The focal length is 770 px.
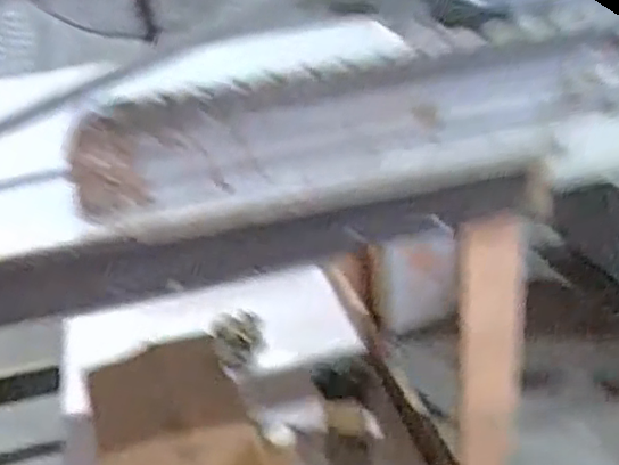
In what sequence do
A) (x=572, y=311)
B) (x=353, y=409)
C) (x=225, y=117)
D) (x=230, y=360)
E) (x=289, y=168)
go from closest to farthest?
(x=225, y=117) < (x=289, y=168) < (x=353, y=409) < (x=230, y=360) < (x=572, y=311)

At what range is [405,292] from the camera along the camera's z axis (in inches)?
78.85

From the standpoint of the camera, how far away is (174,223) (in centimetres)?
87.6

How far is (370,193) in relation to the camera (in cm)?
88.4

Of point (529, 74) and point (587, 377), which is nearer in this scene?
point (529, 74)

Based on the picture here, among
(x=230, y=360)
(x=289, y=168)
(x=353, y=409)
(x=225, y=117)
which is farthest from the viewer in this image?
(x=230, y=360)

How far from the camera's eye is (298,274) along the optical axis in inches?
64.10

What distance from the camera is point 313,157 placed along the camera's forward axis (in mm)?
906

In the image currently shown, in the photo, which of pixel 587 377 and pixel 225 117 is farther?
pixel 587 377

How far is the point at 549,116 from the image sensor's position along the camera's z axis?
93.5 cm

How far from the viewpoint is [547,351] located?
1808 millimetres

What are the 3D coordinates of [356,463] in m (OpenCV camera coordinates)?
(0.083, 0.406, 1.356)

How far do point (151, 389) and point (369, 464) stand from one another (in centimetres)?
44.3

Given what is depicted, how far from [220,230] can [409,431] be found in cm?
60.3

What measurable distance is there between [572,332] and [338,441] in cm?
69.7

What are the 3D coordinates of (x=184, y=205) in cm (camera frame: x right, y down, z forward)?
(-14.3, -3.1, 87.5)

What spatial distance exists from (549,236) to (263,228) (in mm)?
968

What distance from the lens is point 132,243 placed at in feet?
2.816

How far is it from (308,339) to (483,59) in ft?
3.116

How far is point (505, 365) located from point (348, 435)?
1.056 feet

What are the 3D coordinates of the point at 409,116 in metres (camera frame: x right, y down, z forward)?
(0.116, -0.135, 0.901)

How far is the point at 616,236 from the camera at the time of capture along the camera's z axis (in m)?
1.622

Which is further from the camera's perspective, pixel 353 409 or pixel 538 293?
pixel 538 293
